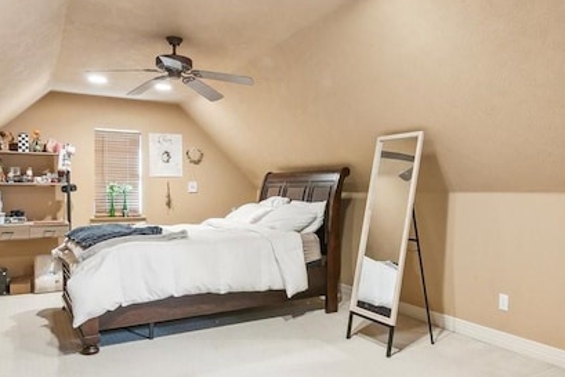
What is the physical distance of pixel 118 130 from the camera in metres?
6.57

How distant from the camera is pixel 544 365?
302cm

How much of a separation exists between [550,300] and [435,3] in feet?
6.87

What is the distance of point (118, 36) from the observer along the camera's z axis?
4.01m

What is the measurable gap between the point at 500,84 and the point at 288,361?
225 cm

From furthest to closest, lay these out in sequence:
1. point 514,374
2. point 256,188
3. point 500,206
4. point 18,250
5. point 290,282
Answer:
1. point 256,188
2. point 18,250
3. point 290,282
4. point 500,206
5. point 514,374

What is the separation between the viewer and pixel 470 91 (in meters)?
2.99

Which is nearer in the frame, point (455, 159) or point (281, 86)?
point (455, 159)

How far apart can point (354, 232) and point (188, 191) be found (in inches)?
111

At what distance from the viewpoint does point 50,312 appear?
4.73 metres

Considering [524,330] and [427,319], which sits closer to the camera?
[524,330]

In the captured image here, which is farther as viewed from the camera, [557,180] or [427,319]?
[427,319]

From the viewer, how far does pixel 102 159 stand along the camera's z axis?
21.4 feet

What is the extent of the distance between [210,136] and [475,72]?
4.72 metres

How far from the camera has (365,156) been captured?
4.52 meters

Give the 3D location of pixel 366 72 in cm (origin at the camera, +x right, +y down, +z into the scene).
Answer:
(64, -88, 360)

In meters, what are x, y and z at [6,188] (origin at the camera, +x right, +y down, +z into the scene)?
(-3.24, 0.00, 5.99)

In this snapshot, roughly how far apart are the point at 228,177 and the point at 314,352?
13.7ft

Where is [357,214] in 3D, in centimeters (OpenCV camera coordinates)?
(81, 28, 510)

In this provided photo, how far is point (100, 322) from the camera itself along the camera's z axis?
11.7 feet

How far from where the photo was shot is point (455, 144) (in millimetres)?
3459

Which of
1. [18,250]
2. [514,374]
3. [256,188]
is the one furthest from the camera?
[256,188]

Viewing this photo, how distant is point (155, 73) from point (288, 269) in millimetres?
2629
